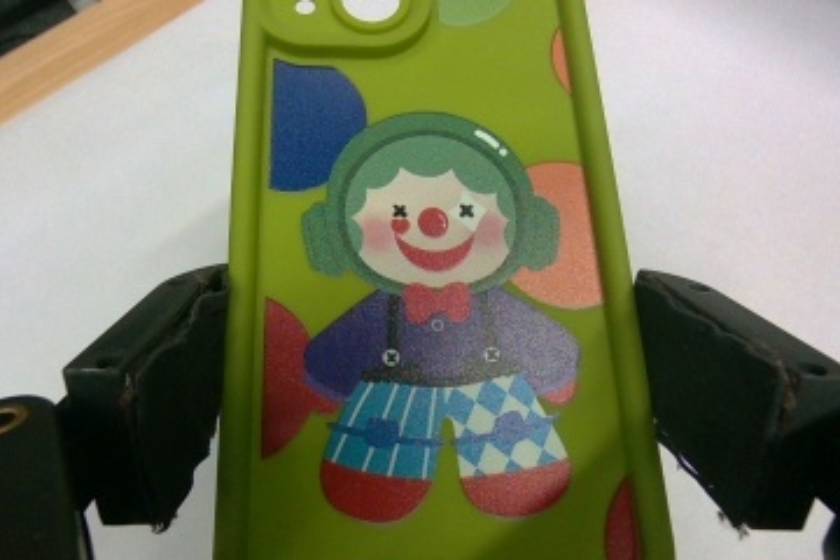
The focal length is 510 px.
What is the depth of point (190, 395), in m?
0.073
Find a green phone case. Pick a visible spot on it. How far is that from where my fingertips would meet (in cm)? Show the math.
Where the fingertips would meet: at (425, 314), depth ≈ 11.4 cm
Green phone case: at (439, 428), depth ≈ 8.1 cm
Forward = object depth − fingertip depth = 8.1 − 11.4 = -3.3 cm
Right of the fingertips ≈ 0.0 cm
Down from the fingertips ≈ 1.6 cm
Straight-line distance = √(forward² + right² + down²) = √((-3.3)² + 0.0² + 1.6²) = 3.7 cm
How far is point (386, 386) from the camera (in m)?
0.082
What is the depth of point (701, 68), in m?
0.234
